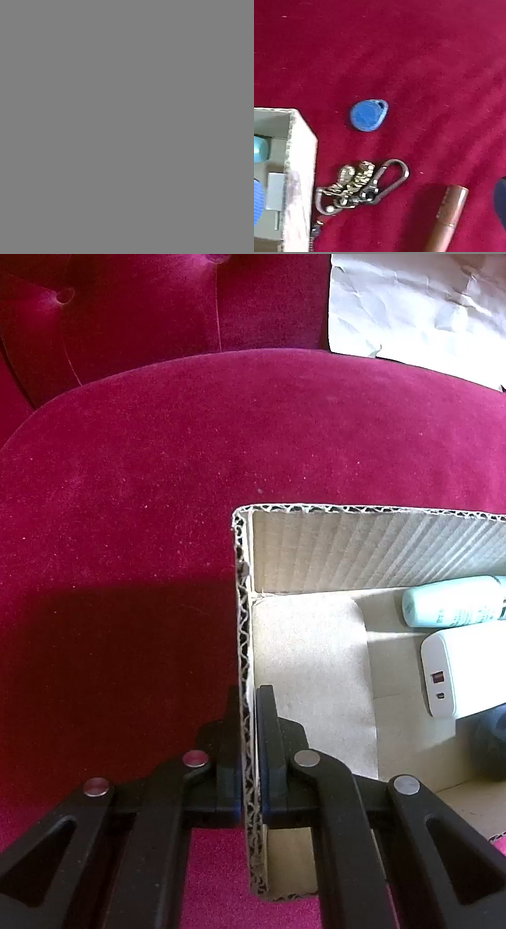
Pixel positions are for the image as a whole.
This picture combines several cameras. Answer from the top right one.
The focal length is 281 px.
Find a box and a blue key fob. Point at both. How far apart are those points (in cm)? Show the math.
Box: at (299, 191), depth ≈ 17.7 cm
Blue key fob: at (368, 115), depth ≈ 23.6 cm
Difference across the image ≈ 6.6 cm
Depth difference = 23.6 - 17.7 = 5.9 cm
Distance = sqrt(difference across the image^2 + depth difference^2) = sqrt(6.6^2 + 5.9^2) = 8.9 cm
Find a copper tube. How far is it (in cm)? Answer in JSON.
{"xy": [442, 228], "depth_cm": 19.2}
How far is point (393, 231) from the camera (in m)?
0.20
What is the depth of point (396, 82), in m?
0.25
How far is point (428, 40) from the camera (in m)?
0.27
